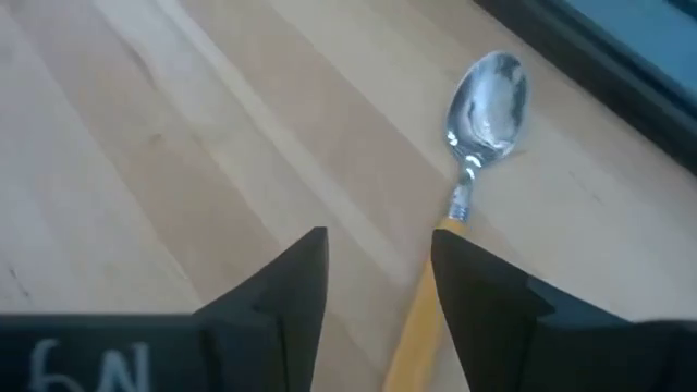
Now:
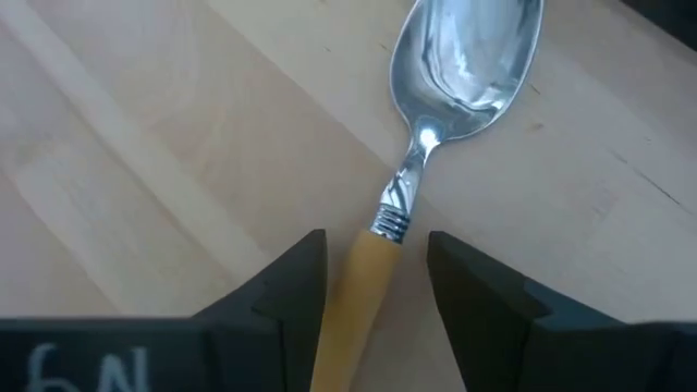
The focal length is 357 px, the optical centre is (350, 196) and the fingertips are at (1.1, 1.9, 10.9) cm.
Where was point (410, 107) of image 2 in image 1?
[460, 145]
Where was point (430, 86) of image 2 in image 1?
[472, 133]
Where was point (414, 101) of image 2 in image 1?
[462, 142]
